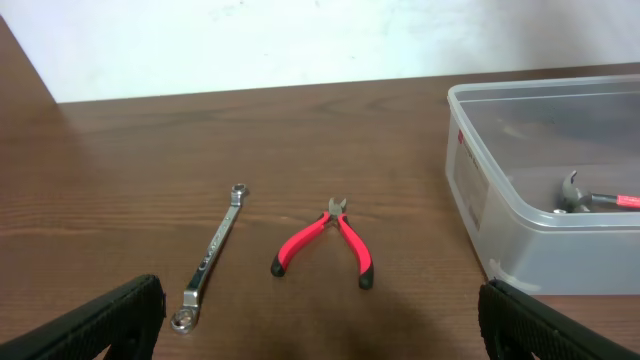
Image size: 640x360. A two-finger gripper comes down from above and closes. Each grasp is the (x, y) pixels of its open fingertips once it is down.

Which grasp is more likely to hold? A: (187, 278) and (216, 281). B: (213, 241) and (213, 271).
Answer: A

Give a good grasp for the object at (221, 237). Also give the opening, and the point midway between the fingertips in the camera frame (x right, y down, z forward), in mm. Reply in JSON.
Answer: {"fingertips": [[201, 247], [233, 248]], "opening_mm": 32, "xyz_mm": [-101, 65, 314]}

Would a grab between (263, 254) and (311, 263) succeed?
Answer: Yes

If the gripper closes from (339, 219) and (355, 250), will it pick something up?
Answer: No

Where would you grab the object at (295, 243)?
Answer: [[334, 248], [359, 221]]

